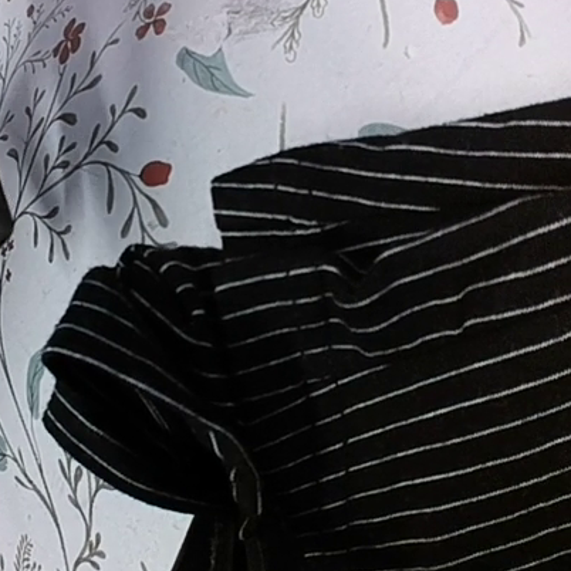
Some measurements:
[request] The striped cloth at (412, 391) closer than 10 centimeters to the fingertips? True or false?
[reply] true
